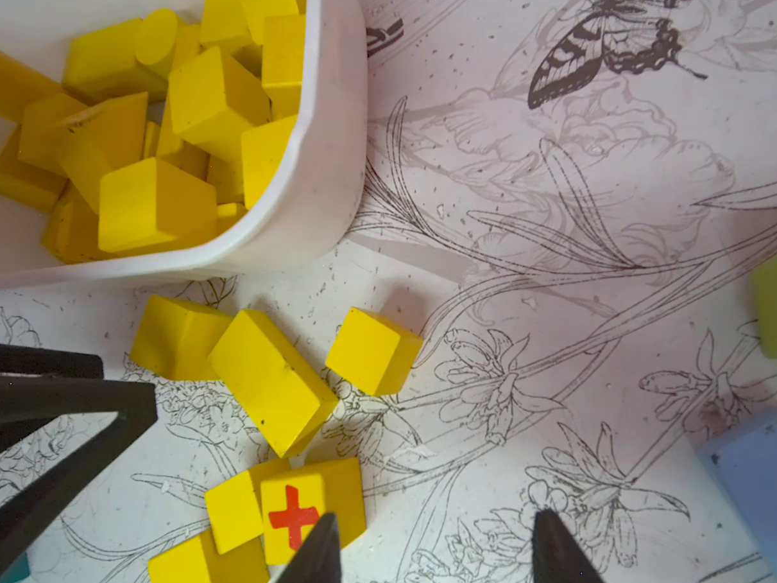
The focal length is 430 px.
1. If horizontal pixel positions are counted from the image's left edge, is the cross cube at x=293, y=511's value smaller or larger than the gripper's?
smaller
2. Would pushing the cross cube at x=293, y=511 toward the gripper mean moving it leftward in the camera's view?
no
